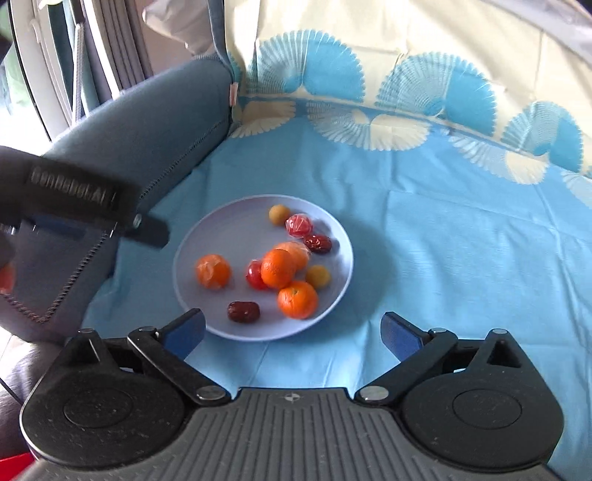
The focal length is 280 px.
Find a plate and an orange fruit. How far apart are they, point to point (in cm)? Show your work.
Plate: pixel (239, 231), depth ~ 34.7 cm
Orange fruit: pixel (296, 299), depth ~ 25.9 cm
Offset across the image ~ 10.0 cm
Depth offset = 34.7 - 25.9 = 8.8 cm
Distance = sqrt(offset across the image**2 + depth offset**2) = sqrt(10.0**2 + 8.8**2) = 13.3 cm
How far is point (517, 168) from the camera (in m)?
0.419
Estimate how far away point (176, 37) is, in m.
0.515
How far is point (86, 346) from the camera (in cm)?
7.1
